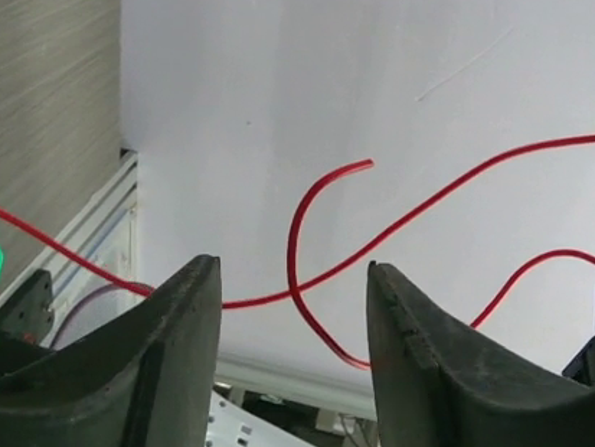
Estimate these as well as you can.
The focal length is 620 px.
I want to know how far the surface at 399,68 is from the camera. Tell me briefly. 61.9 centimetres.
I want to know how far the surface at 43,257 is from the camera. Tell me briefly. 56.5 centimetres.
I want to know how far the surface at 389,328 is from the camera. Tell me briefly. 10.1 centimetres.
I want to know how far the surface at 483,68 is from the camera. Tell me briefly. 60.6 centimetres.
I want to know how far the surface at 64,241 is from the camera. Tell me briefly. 59.8 centimetres.
